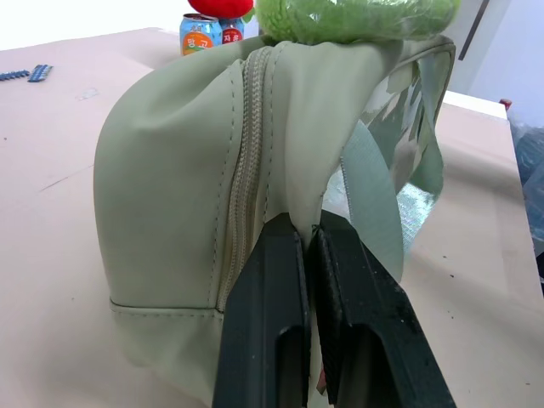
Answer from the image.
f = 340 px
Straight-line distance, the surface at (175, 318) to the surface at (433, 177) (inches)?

About 7.2 in.

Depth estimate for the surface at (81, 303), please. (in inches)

About 7.7 in.

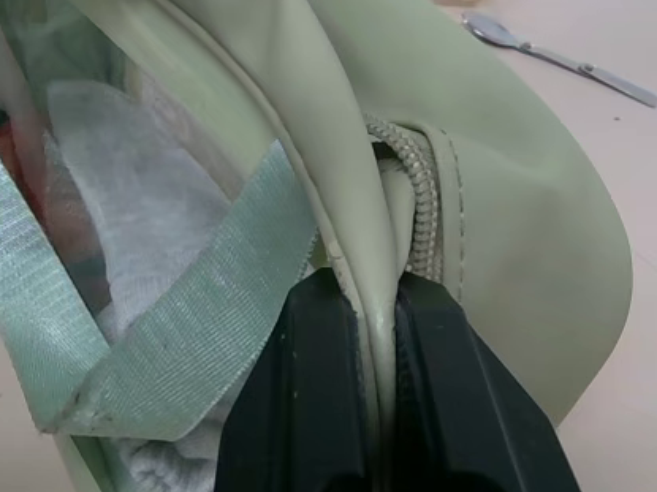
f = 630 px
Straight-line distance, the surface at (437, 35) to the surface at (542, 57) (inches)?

About 13.6 in.

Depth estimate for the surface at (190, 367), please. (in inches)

About 4.8 in.

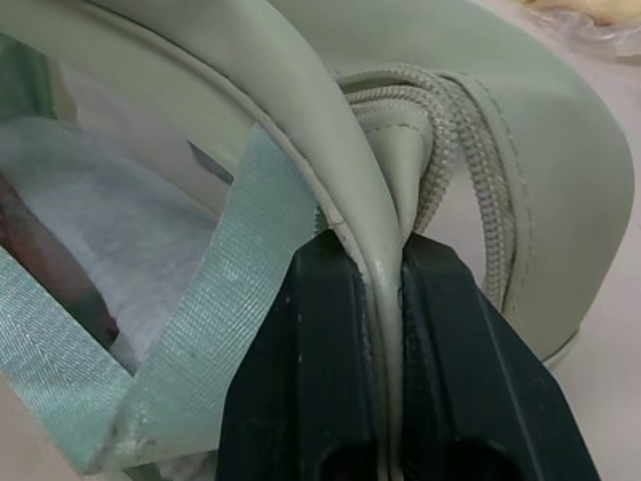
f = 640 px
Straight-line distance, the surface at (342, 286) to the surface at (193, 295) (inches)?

About 1.9 in.

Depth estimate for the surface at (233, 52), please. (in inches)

About 4.0 in.

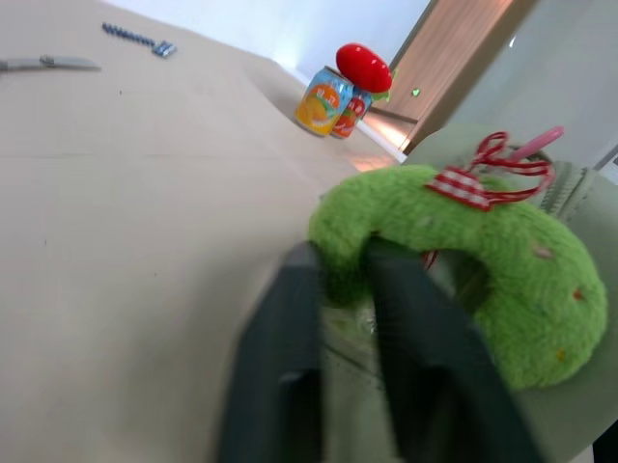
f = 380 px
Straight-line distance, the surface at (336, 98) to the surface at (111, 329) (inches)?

About 17.5 in.

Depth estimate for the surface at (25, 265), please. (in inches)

About 6.7 in.

